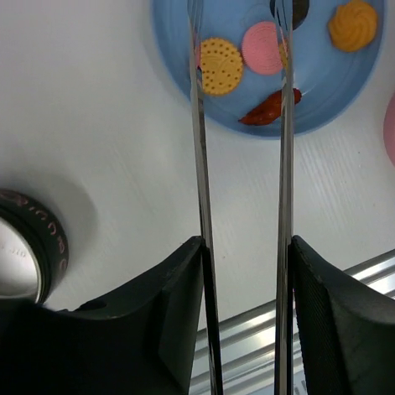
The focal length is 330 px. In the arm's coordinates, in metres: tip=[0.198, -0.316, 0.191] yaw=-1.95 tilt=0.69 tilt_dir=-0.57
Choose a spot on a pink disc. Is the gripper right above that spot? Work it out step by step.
Pink disc: at (263, 46)
Where the gripper would land: (220, 187)
Offset right in the picture ≈ 0.040 m
Offset up in the picture ≈ 0.127 m
Picture right, in the arm's axes = (cos(yaw), sin(yaw)) = (cos(-1.95), sin(-1.95)) = (-0.370, -0.929)
Picture up, in the arm's axes = (-sin(yaw), cos(yaw)) = (0.929, -0.370)
Move = offset right × picture right + offset up × picture up = 0.040 × (-0.370, -0.929) + 0.127 × (0.929, -0.370) = (0.103, -0.084) m
Goal = tip + move = (0.198, -0.316) + (0.103, -0.084) = (0.301, -0.400) m
Length of the move = √(0.103² + (-0.084)²) = 0.133 m
Lined up (within 0.02 m)? 0.133 ≥ 0.02, so no
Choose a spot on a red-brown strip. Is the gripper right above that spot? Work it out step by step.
Red-brown strip: at (268, 110)
Where the gripper would land: (220, 187)
Offset right in the picture ≈ 0.043 m
Offset up in the picture ≈ 0.071 m
Picture right, in the arm's axes = (cos(yaw), sin(yaw)) = (cos(-1.95), sin(-1.95)) = (-0.370, -0.929)
Picture up, in the arm's axes = (-sin(yaw), cos(yaw)) = (0.929, -0.370)
Move = offset right × picture right + offset up × picture up = 0.043 × (-0.370, -0.929) + 0.071 × (0.929, -0.370) = (0.050, -0.066) m
Goal = tip + move = (0.198, -0.316) + (0.050, -0.066) = (0.248, -0.382) m
Length of the move = √(0.050² + (-0.066)²) = 0.083 m
Lined up (within 0.02 m)? 0.083 ≥ 0.02, so no
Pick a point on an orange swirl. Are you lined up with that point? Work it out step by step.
Orange swirl: at (354, 23)
Where the gripper would land: (220, 187)
Offset right in the picture ≈ 0.116 m
Offset up in the picture ≈ 0.143 m
Picture right, in the arm's axes = (cos(yaw), sin(yaw)) = (cos(-1.95), sin(-1.95)) = (-0.370, -0.929)
Picture up, in the arm's axes = (-sin(yaw), cos(yaw)) = (0.929, -0.370)
Move = offset right × picture right + offset up × picture up = 0.116 × (-0.370, -0.929) + 0.143 × (0.929, -0.370) = (0.090, -0.161) m
Goal = tip + move = (0.198, -0.316) + (0.090, -0.161) = (0.288, -0.477) m
Length of the move = √(0.090² + (-0.161)²) = 0.184 m
Lined up (within 0.02 m)? 0.184 ≥ 0.02, so no
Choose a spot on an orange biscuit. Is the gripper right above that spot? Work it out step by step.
Orange biscuit: at (221, 65)
Where the gripper would land: (220, 187)
Offset right in the picture ≈ 0.003 m
Offset up in the picture ≈ 0.109 m
Picture right, in the arm's axes = (cos(yaw), sin(yaw)) = (cos(-1.95), sin(-1.95)) = (-0.370, -0.929)
Picture up, in the arm's axes = (-sin(yaw), cos(yaw)) = (0.929, -0.370)
Move = offset right × picture right + offset up × picture up = 0.003 × (-0.370, -0.929) + 0.109 × (0.929, -0.370) = (0.100, -0.043) m
Goal = tip + move = (0.198, -0.316) + (0.100, -0.043) = (0.298, -0.359) m
Length of the move = √(0.100² + (-0.043)²) = 0.109 m
Lined up (within 0.02 m)? 0.109 ≥ 0.02, so no
